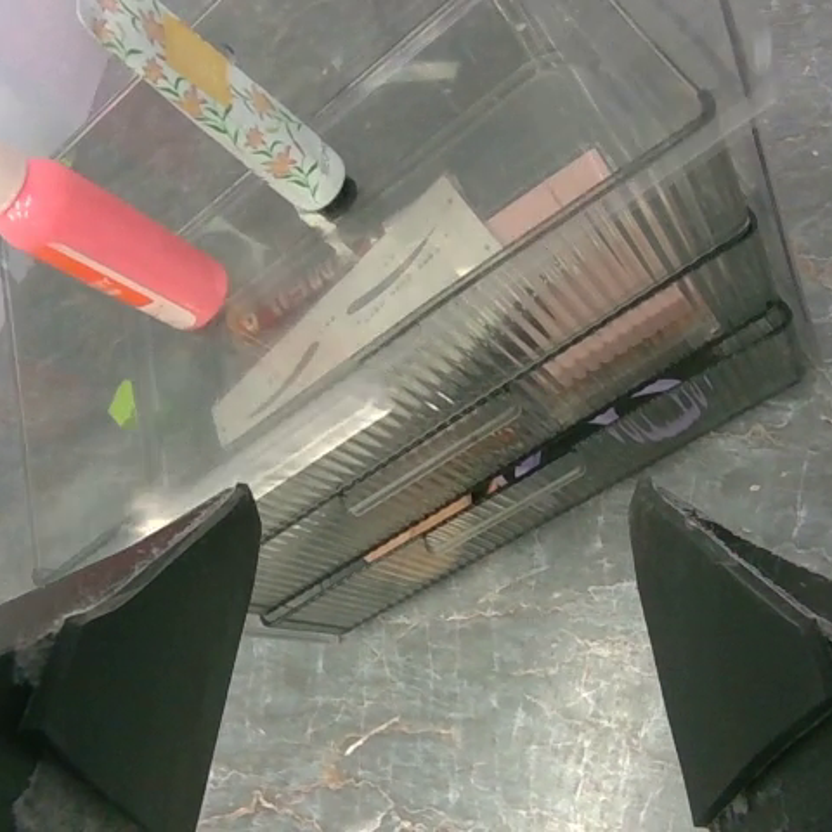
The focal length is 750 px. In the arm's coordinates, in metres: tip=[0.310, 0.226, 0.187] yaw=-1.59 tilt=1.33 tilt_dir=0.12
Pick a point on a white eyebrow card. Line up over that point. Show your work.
White eyebrow card: at (351, 314)
Spot straight below the gripper: (675, 617)
Error right in the picture ≈ -0.099 m
Error up in the picture ≈ 0.121 m
Picture right, in the arm's axes = (cos(yaw), sin(yaw)) = (cos(-1.59), sin(-1.59)) = (-0.019, -1.000)
Picture up, in the arm's axes = (-sin(yaw), cos(yaw)) = (1.000, -0.019)
Move = error right · picture right + error up · picture up = -0.099 · (-0.019, -1.000) + 0.121 · (1.000, -0.019) = (0.123, 0.097) m
Target = tip + move = (0.310, 0.226) + (0.123, 0.097) = (0.433, 0.323) m
Distance to move = √(0.123² + 0.097²) = 0.157 m
Lined up already (within 0.02 m)? 0.157 ≥ 0.02, so no
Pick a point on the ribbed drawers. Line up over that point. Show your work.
Ribbed drawers: at (546, 427)
Spot straight below the gripper: (675, 617)
Error right in the picture ≈ -0.018 m
Error up in the picture ≈ 0.057 m
Picture right, in the arm's axes = (cos(yaw), sin(yaw)) = (cos(-1.59), sin(-1.59)) = (-0.019, -1.000)
Picture up, in the arm's axes = (-sin(yaw), cos(yaw)) = (1.000, -0.019)
Move = error right · picture right + error up · picture up = -0.018 · (-0.019, -1.000) + 0.057 · (1.000, -0.019) = (0.057, 0.017) m
Target = tip + move = (0.310, 0.226) + (0.057, 0.017) = (0.367, 0.243) m
Distance to move = √(0.057² + 0.017²) = 0.059 m
Lined up already (within 0.02 m)? 0.059 ≥ 0.02, so no
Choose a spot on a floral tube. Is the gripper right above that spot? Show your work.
Floral tube: at (222, 96)
Spot straight below the gripper: (675, 617)
Error right in the picture ≈ -0.075 m
Error up in the picture ≈ 0.142 m
Picture right, in the arm's axes = (cos(yaw), sin(yaw)) = (cos(-1.59), sin(-1.59)) = (-0.019, -1.000)
Picture up, in the arm's axes = (-sin(yaw), cos(yaw)) = (1.000, -0.019)
Move = error right · picture right + error up · picture up = -0.075 · (-0.019, -1.000) + 0.142 · (1.000, -0.019) = (0.143, 0.072) m
Target = tip + move = (0.310, 0.226) + (0.143, 0.072) = (0.453, 0.298) m
Distance to move = √(0.143² + 0.072²) = 0.160 m
Lined up (within 0.02 m)? 0.160 ≥ 0.02, so no
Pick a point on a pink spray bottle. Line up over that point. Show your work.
Pink spray bottle: at (92, 243)
Spot straight below the gripper: (675, 617)
Error right in the picture ≈ -0.143 m
Error up in the picture ≈ 0.116 m
Picture right, in the arm's axes = (cos(yaw), sin(yaw)) = (cos(-1.59), sin(-1.59)) = (-0.019, -1.000)
Picture up, in the arm's axes = (-sin(yaw), cos(yaw)) = (1.000, -0.019)
Move = error right · picture right + error up · picture up = -0.143 · (-0.019, -1.000) + 0.116 · (1.000, -0.019) = (0.119, 0.141) m
Target = tip + move = (0.310, 0.226) + (0.119, 0.141) = (0.429, 0.367) m
Distance to move = √(0.119² + 0.141²) = 0.185 m
Lined up already (within 0.02 m)? 0.185 ≥ 0.02, so no
